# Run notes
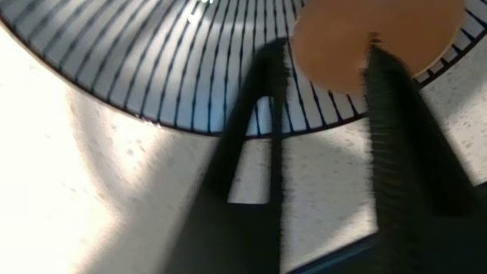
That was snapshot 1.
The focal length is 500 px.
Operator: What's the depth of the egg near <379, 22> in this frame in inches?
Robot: 6.0 in.
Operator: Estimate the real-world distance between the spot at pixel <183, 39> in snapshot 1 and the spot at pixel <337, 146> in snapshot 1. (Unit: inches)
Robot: 3.7 in.
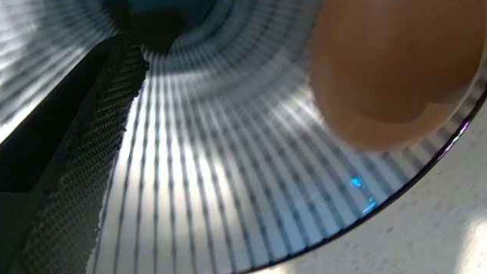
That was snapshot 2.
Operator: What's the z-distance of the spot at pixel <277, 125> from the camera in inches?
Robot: 6.1 in.
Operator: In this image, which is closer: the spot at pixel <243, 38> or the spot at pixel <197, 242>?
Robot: The spot at pixel <243, 38>.
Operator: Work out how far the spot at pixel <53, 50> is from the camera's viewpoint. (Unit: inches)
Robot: 5.4 in.
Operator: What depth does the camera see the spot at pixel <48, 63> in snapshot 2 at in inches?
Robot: 5.4 in.
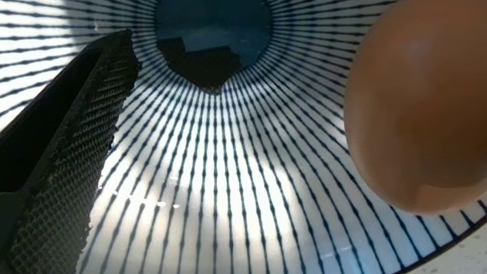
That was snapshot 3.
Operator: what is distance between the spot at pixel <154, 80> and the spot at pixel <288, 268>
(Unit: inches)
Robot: 2.9 in.
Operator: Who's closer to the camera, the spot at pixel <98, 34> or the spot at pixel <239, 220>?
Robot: The spot at pixel <98, 34>.
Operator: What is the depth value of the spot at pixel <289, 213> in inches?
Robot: 6.5 in.
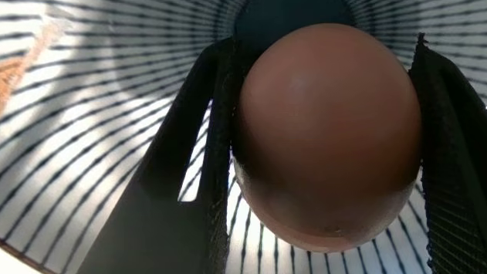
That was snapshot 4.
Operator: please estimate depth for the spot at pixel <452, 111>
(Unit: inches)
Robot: 3.7 in.
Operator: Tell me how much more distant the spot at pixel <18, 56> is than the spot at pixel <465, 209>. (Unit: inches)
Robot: 2.2 in.
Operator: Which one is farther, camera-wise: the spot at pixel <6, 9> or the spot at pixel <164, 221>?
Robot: The spot at pixel <6, 9>.
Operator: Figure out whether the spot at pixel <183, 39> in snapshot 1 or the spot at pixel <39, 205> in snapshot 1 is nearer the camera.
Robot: The spot at pixel <183, 39> in snapshot 1.
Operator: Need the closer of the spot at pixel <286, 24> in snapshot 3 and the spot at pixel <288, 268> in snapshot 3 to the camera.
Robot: The spot at pixel <286, 24> in snapshot 3.
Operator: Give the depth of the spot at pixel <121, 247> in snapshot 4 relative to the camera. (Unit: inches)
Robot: 3.0 in.
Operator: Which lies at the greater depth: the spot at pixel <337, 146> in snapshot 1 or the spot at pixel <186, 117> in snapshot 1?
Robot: The spot at pixel <337, 146> in snapshot 1.
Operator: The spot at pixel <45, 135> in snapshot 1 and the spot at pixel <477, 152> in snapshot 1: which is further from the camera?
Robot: The spot at pixel <477, 152> in snapshot 1.
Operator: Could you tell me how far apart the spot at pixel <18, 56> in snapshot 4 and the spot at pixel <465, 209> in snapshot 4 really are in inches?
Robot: 4.6 in.
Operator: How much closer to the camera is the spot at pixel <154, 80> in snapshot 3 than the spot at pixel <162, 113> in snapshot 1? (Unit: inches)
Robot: 1.2 in.
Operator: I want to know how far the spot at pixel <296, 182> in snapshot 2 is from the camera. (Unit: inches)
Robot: 6.3 in.
